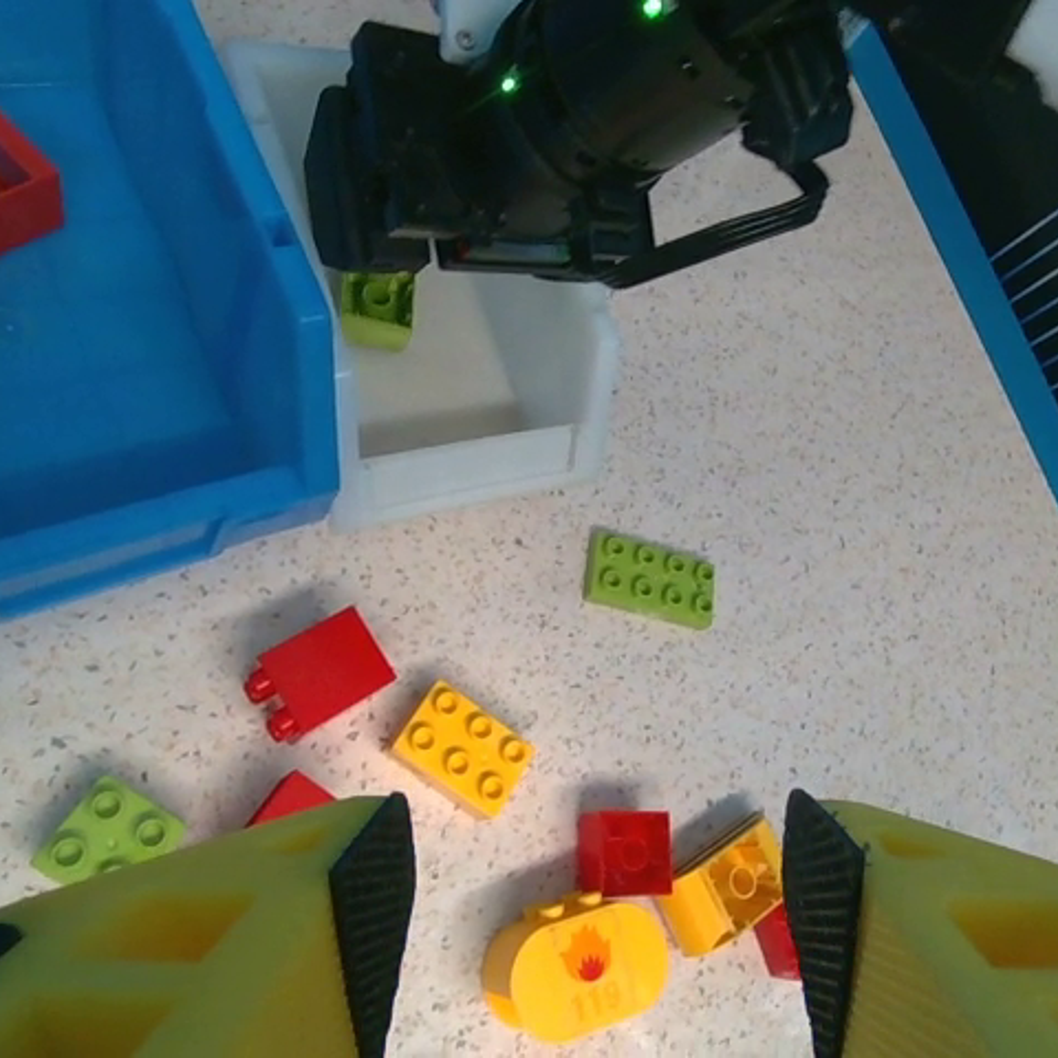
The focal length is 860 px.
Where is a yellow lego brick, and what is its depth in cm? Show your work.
Pixel: (459, 748)
Endpoints: (414, 715), (514, 787)
Span in pixels = sqrt((514 - 414)^2 + (787 - 715)^2) = 123 px
Physical span ≈ 4.7 cm
Depth = focal length * physical span / span in pixels = 860 * 4.7 / 123 = 32.9 cm
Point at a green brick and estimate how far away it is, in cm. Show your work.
Pixel: (640, 578)
Endpoints: (589, 563), (713, 596)
Span in pixels = sqrt((713 - 589)^2 + (596 - 563)^2) = 128 px
Physical span ≈ 6.2 cm
Depth = focal length * physical span / span in pixels = 860 * 6.2 / 128 = 41.7 cm
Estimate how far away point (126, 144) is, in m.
0.35
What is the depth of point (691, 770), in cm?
38.4
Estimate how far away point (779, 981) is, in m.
0.37
